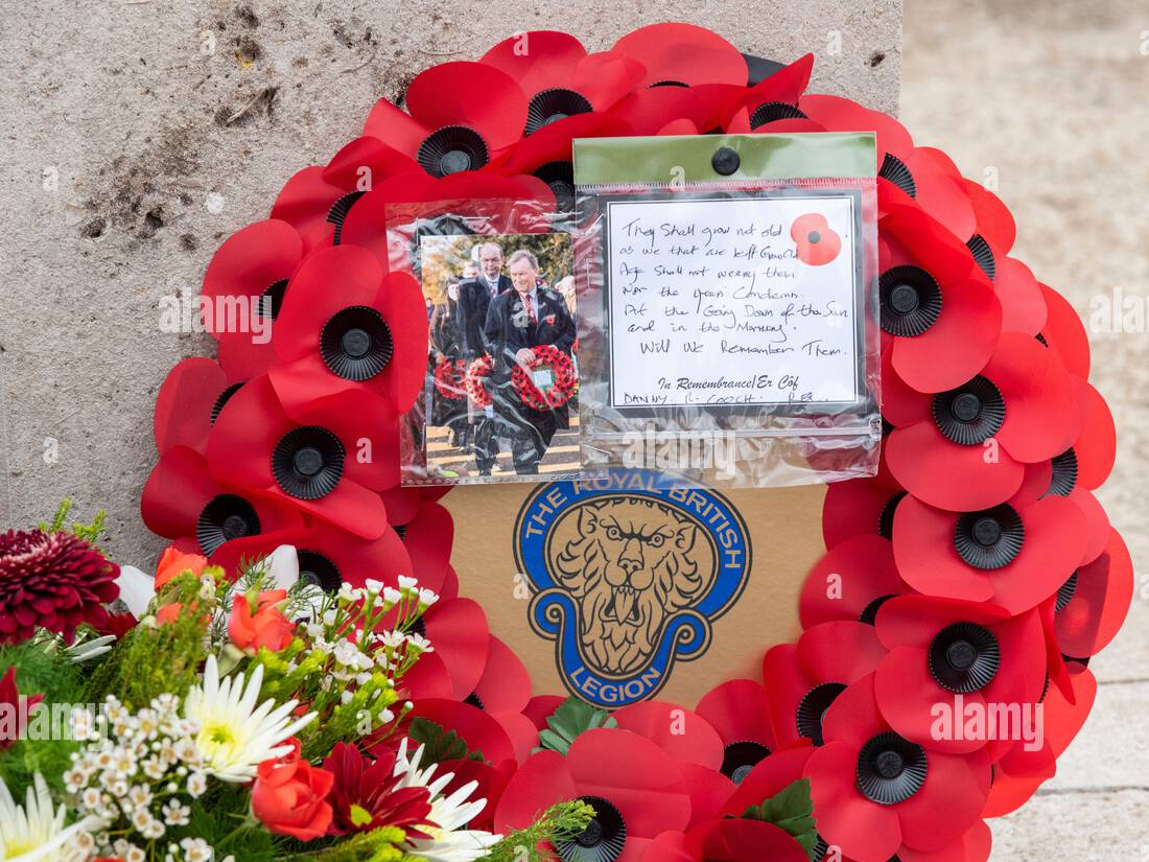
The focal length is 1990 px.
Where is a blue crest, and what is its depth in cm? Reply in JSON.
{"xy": [629, 578], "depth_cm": 88.8}
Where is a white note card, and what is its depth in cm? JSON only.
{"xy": [734, 303], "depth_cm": 86.1}
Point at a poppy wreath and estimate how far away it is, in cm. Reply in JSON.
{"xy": [896, 541], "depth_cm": 86.2}
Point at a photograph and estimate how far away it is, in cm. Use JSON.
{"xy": [501, 357], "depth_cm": 85.9}
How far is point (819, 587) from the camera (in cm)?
88.8
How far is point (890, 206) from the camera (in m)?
0.858
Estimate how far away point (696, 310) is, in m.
0.861
